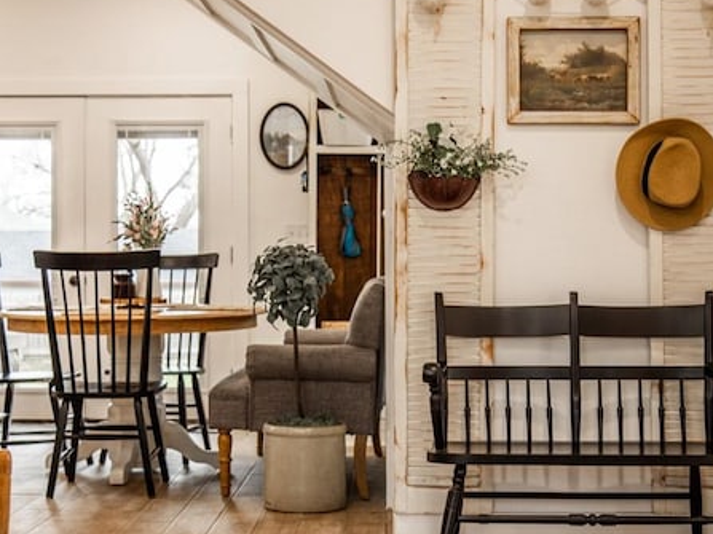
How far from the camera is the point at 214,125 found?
676 cm

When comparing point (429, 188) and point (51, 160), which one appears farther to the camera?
point (51, 160)

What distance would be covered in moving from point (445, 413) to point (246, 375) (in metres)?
1.77

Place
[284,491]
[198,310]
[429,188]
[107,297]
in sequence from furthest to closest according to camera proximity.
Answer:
[107,297], [198,310], [284,491], [429,188]

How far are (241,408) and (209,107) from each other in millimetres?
2624

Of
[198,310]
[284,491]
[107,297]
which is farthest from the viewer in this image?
[107,297]

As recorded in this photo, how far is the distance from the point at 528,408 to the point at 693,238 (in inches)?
31.7

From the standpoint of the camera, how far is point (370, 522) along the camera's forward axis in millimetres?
4272

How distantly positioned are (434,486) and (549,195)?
1050 mm

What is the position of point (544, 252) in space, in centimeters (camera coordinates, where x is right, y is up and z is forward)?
(63, 5, 365)

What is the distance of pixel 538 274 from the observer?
12.0 feet

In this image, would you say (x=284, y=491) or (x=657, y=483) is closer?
(x=657, y=483)

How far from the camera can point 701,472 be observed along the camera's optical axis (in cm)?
359

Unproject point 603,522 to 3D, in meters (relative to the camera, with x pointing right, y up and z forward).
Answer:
(0.74, -0.77, 3.28)

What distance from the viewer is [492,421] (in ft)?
11.9

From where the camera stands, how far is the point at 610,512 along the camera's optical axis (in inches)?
143

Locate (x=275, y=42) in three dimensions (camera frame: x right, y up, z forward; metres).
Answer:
(-0.31, 0.85, 4.11)

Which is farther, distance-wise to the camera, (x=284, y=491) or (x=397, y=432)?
(x=284, y=491)

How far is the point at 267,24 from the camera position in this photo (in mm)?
3696

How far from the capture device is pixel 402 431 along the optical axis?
368 centimetres

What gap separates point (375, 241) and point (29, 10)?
261 cm

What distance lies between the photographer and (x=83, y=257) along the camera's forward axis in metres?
4.53

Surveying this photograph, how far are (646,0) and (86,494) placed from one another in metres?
3.06
